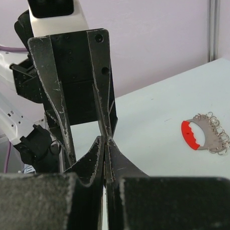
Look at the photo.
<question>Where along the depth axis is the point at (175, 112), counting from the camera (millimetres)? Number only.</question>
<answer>646</answer>
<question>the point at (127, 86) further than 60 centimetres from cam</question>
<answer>yes</answer>
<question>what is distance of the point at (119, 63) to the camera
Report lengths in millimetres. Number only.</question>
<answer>803</answer>
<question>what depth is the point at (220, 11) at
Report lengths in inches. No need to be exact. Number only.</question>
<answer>30</answer>
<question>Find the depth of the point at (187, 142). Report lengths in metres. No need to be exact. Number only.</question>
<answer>0.53</answer>
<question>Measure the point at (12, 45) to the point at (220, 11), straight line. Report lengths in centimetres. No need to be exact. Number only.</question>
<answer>77</answer>
